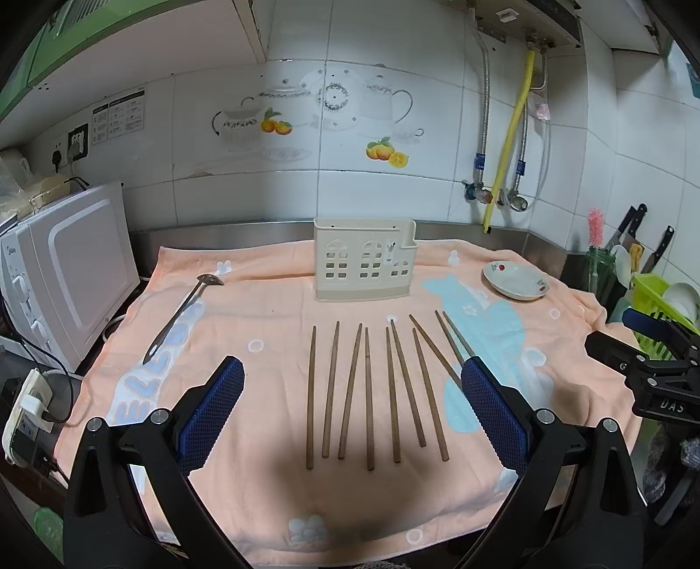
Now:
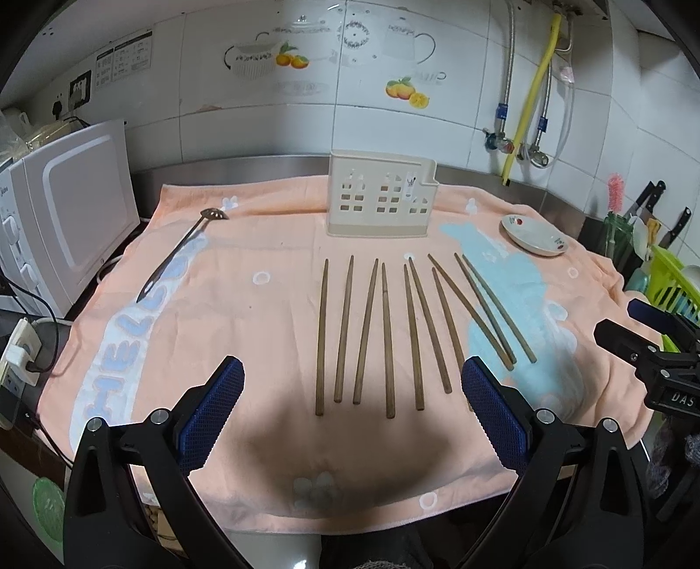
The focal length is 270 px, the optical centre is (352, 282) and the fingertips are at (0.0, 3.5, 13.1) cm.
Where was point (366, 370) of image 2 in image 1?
[349, 429]
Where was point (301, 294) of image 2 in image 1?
[291, 361]
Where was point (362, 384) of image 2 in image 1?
[345, 442]
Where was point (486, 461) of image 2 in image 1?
[468, 499]
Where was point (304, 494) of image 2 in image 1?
[298, 532]
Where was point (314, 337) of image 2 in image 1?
[303, 401]
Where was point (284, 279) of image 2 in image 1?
[275, 347]
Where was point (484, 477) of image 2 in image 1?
[468, 513]
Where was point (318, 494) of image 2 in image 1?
[310, 532]
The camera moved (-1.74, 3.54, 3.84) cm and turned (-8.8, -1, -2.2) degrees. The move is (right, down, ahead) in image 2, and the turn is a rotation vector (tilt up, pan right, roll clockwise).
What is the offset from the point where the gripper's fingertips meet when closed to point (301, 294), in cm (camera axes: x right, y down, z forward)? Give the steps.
In image 1: (291, 361)
Lens distortion: too large to triangulate
Depth by eye ~ 33.2 cm
Right of the camera = (x - centre x) * depth / focal length = (301 - 352) * 33.2 / 270 = -6.3 cm
Down from the camera = (y - centre y) * depth / focal length = (294 - 282) * 33.2 / 270 = 1.5 cm
From the fingertips = (right, down, depth) - fingertips = (-6.3, 1.5, 33.2) - (0.0, 3.5, 13.1) = (-6.3, -2.0, 20.1) cm
Between the fingers? no
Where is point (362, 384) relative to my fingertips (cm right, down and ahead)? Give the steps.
In image 1: (345, 442)
Lens distortion: too large to triangulate
Depth by eye ~ 23.9 cm
Right of the camera ~ 0.9 cm
Down from the camera ~ 9.5 cm
From the fingertips = (right, down, depth) - fingertips = (0.9, 9.5, 23.9) - (0.0, 3.5, 13.1) = (0.9, 6.0, 10.8) cm
Between the fingers? no
